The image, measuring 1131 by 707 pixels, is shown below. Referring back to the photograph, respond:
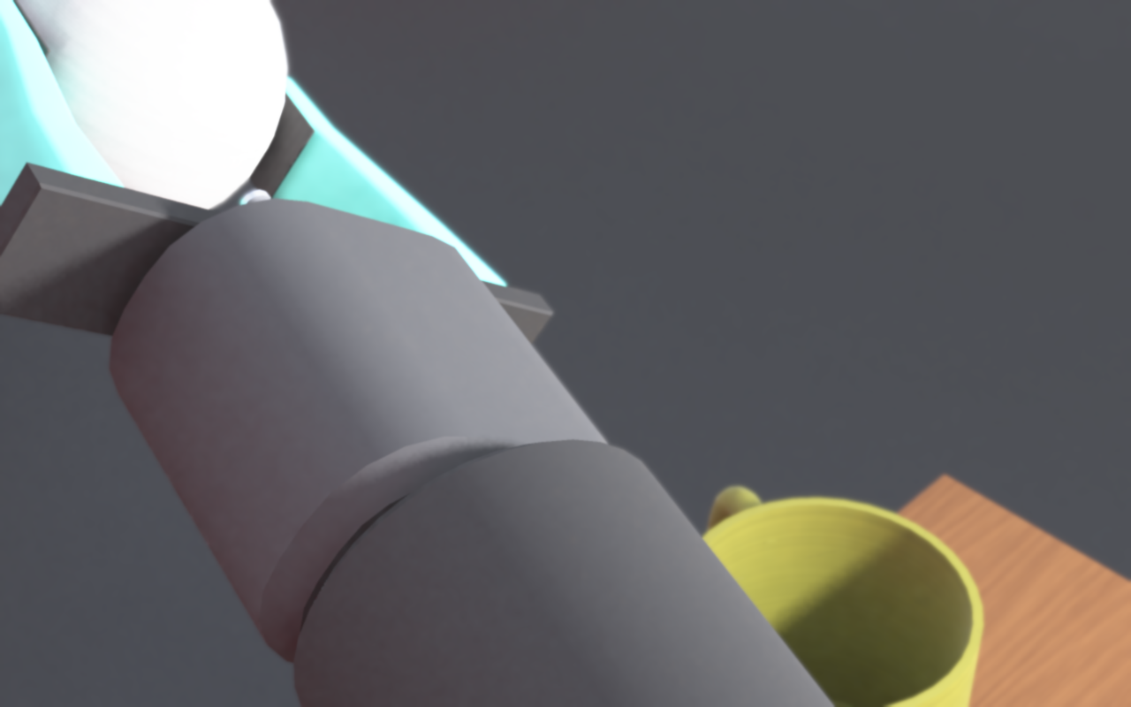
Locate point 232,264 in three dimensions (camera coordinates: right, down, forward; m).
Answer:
(-0.048, -0.013, 0.336)

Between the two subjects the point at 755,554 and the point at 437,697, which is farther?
the point at 755,554

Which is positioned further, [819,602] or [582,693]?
[819,602]

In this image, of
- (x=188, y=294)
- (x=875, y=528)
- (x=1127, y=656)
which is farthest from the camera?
(x=1127, y=656)

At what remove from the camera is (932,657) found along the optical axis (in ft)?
2.423

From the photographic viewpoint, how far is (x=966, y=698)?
0.692 m

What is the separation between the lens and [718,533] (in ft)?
2.357

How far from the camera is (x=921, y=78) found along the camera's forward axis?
88.61 inches

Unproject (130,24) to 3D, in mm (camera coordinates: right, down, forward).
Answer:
(-72, -54, 384)

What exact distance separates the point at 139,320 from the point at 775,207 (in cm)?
176.2

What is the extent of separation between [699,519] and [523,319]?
4.523ft

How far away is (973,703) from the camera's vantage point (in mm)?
789

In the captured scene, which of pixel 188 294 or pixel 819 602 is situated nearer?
pixel 188 294

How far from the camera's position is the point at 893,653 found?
2.481 feet

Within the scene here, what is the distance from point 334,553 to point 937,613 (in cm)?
44.4

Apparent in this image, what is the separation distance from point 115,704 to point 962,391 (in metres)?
0.723

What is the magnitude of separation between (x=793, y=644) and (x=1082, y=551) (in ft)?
3.380

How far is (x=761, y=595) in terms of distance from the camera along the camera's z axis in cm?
75.1

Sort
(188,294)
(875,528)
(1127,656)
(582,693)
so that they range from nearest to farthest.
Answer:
(582,693)
(188,294)
(875,528)
(1127,656)

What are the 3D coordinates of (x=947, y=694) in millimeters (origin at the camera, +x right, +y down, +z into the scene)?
(110, 98, 674)

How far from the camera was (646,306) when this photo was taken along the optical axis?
1.969 meters

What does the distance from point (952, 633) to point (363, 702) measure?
445 millimetres

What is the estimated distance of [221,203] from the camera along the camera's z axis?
6.792 ft
